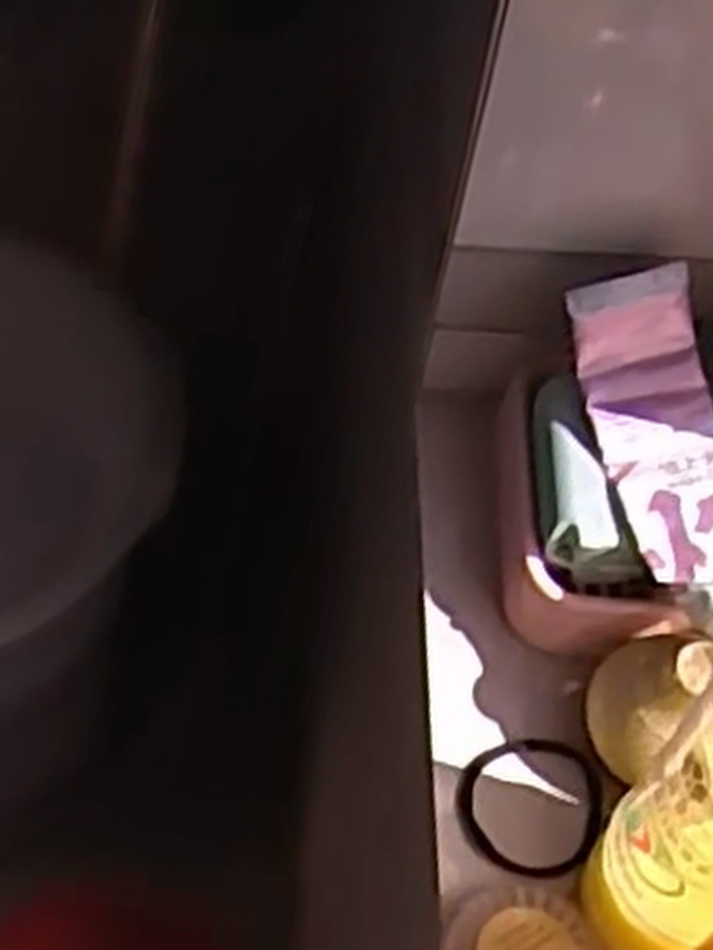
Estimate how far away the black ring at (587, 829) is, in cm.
52.2
